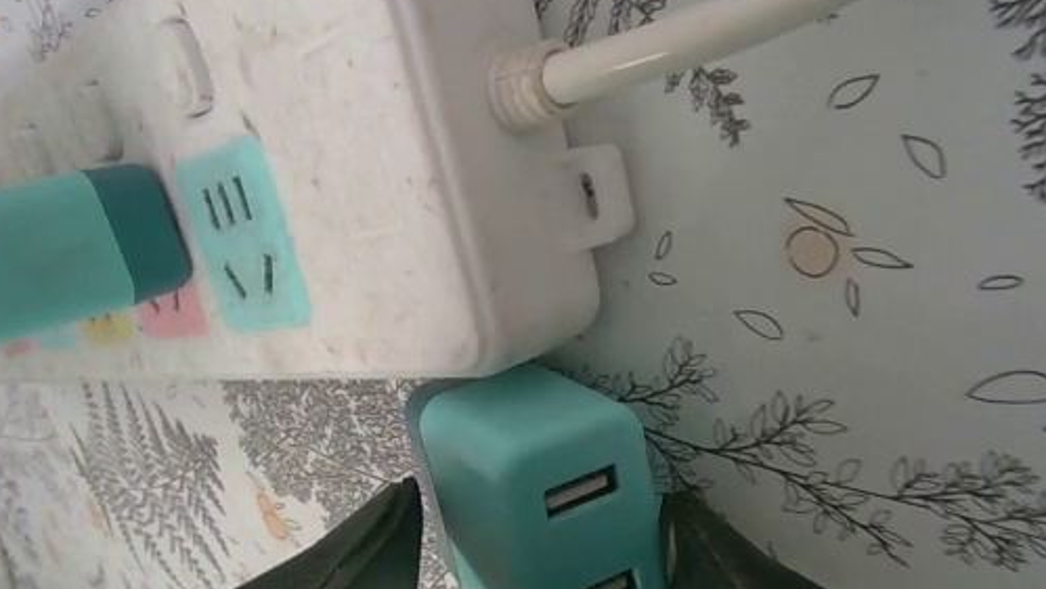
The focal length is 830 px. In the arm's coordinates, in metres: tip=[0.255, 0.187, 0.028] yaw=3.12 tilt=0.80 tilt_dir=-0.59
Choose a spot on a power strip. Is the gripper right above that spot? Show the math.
Power strip: pixel (357, 133)
Going straight down, the gripper lands at: (539, 507)
Error right in the image ≈ -0.022 m
Error up in the image ≈ 0.065 m
Image right, in the arm's axes = (cos(yaw), sin(yaw)) = (cos(3.12), sin(3.12)) = (-1.000, 0.022)
Image up, in the arm's axes = (-sin(yaw), cos(yaw)) = (-0.022, -1.000)
Move = error right · image right + error up · image up = -0.022 · (-1.000, 0.022) + 0.065 · (-0.022, -1.000) = (0.021, -0.065) m
Target = tip + move = (0.255, 0.187) + (0.021, -0.065) = (0.276, 0.122) m
Length of the move = √(0.021² + (-0.065)²) = 0.068 m
Lined up (within 0.02 m)? 0.068 ≥ 0.02, so no
